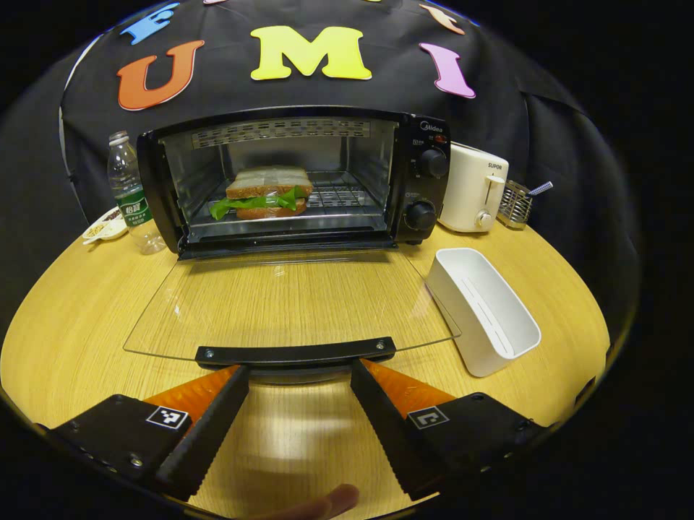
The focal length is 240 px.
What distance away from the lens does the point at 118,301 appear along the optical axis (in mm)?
169

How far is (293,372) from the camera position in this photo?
13.3cm

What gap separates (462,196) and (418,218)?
0.389 feet

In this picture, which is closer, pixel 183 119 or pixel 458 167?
pixel 458 167

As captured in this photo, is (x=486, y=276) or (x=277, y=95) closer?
(x=486, y=276)

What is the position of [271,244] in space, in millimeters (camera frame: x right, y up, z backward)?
(-82, 20, -242)

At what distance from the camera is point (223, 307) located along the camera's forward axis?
195mm

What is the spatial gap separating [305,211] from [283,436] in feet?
0.81

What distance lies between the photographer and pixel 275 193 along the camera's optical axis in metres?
0.23

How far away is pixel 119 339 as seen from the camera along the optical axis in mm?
132

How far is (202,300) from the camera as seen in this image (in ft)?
0.65

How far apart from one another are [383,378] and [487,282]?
0.523 feet

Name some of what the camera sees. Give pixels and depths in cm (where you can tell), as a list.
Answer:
- door handle (296, 352): 13.6 cm
- wooden table (61, 318)

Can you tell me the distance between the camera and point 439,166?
19.9 cm

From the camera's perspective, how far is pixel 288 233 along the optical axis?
24.2 centimetres

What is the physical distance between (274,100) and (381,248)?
0.53 meters

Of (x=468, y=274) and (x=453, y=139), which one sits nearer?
(x=468, y=274)

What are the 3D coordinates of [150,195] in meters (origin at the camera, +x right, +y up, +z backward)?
(-0.199, 0.080, -0.165)
